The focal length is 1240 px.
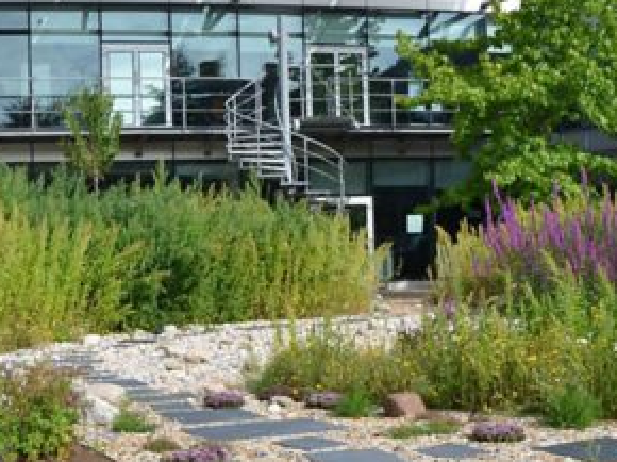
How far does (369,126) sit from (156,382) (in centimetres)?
2005

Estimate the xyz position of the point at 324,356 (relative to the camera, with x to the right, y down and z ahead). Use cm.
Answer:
(12, 97, 958)

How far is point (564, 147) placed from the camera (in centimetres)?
2300

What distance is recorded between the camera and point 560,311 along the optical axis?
30.5 ft

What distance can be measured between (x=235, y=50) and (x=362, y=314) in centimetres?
1606

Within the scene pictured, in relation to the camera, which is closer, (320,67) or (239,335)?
(239,335)

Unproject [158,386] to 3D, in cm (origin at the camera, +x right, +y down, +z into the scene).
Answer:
(-124, 128, 1014)

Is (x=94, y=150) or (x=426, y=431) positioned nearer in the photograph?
(x=426, y=431)

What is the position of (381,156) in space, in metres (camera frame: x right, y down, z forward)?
(1.83, -1.88, 31.32)

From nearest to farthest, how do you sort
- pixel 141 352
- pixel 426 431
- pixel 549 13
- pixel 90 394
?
pixel 426 431 → pixel 90 394 → pixel 141 352 → pixel 549 13

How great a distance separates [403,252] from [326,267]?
15.3 meters

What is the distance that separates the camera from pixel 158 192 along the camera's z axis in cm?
1636

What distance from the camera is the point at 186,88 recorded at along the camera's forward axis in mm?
29726

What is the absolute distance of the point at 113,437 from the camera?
751 centimetres

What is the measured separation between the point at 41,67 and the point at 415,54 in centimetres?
1012

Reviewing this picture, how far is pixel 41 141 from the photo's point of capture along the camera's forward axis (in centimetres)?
2902

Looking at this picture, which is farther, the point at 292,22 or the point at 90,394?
the point at 292,22

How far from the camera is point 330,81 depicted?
30.0 meters

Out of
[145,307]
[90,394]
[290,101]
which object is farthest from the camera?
[290,101]

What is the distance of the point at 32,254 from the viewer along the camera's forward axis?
13.6 meters

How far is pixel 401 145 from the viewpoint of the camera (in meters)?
31.4

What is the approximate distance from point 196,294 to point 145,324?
0.77m

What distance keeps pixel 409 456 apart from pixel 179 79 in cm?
2379
